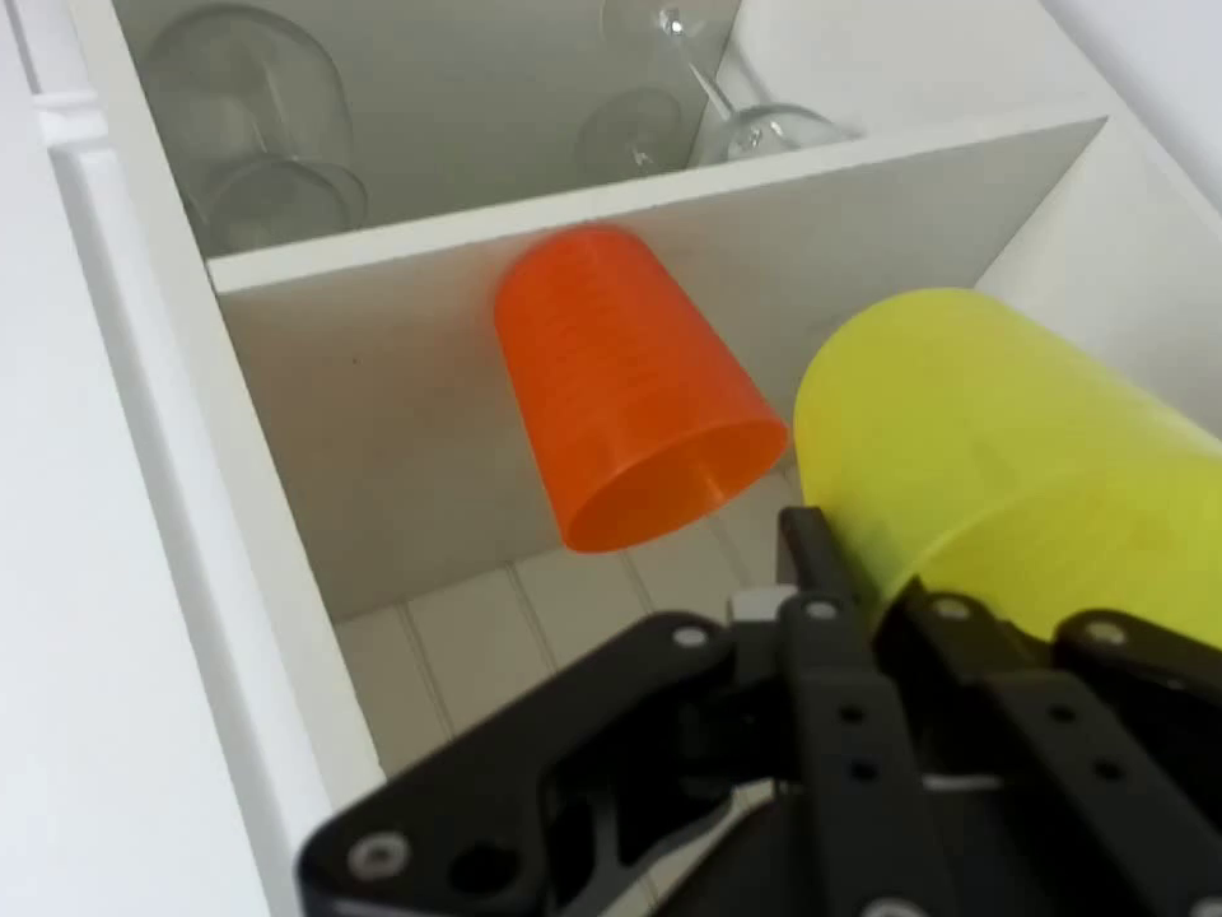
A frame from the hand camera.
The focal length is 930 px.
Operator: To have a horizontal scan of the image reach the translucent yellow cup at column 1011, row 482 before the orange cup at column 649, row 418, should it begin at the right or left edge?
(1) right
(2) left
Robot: (1)
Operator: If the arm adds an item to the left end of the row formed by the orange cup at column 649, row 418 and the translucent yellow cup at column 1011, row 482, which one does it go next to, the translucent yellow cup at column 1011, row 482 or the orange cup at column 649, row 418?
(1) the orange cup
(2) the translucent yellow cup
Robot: (1)
